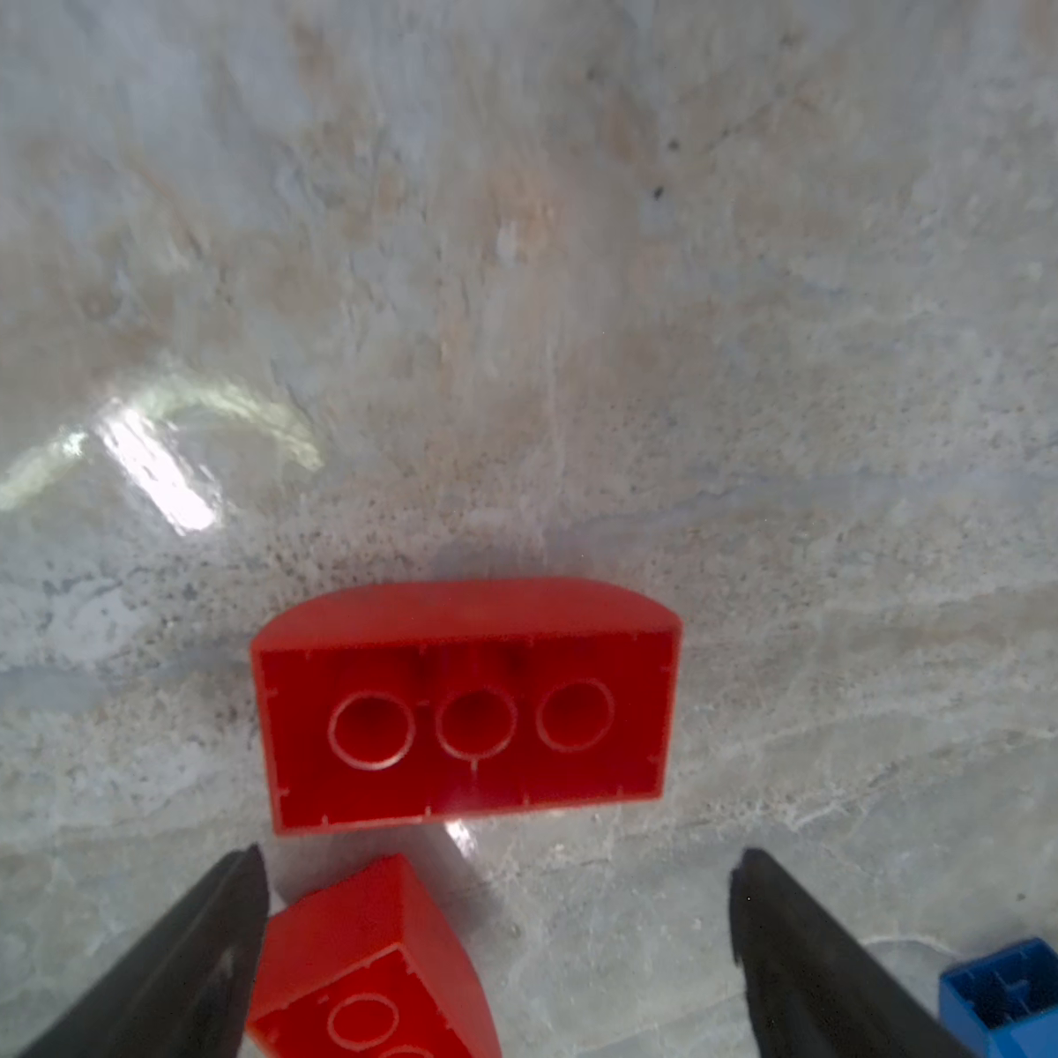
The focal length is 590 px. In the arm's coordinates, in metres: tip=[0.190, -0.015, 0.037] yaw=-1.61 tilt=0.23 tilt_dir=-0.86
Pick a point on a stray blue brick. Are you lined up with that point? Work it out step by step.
Stray blue brick: pixel (1018, 1004)
Where the gripper would land: (478, 759)
Error right in the image ≈ 0.141 m
Error up in the image ≈ -0.082 m
Image right, in the arm's axes = (cos(yaw), sin(yaw)) = (cos(-1.61), sin(-1.61)) = (-0.039, -0.999)
Image up, in the arm's axes = (-sin(yaw), cos(yaw)) = (0.999, -0.039)
Move = error right × image right + error up × image up = 0.141 × (-0.039, -0.999) + (-0.082) × (0.999, -0.039) = (-0.087, -0.138) m
Goal = tip + move = (0.190, -0.015) + (-0.087, -0.138) = (0.103, -0.153) m
Distance to move = √((-0.087)² + (-0.138)²) = 0.163 m
Lined up (within 0.02 m)? 0.163 ≥ 0.02, so no
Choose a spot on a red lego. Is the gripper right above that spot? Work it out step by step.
Red lego: pixel (472, 696)
Where the gripper would land: (478, 759)
Error right in the image ≈ -0.003 m
Error up in the image ≈ 0.027 m
Image right, in the arm's axes = (cos(yaw), sin(yaw)) = (cos(-1.61), sin(-1.61)) = (-0.039, -0.999)
Image up, in the arm's axes = (-sin(yaw), cos(yaw)) = (0.999, -0.039)
Move = error right × image right + error up × image up = -0.003 × (-0.039, -0.999) + 0.027 × (0.999, -0.039) = (0.027, 0.002) m
Goal = tip + move = (0.190, -0.015) + (0.027, 0.002) = (0.217, -0.013) m
Distance to move = √(0.027² + 0.002²) = 0.027 m
Lined up (within 0.02 m)? 0.027 ≥ 0.02, so no
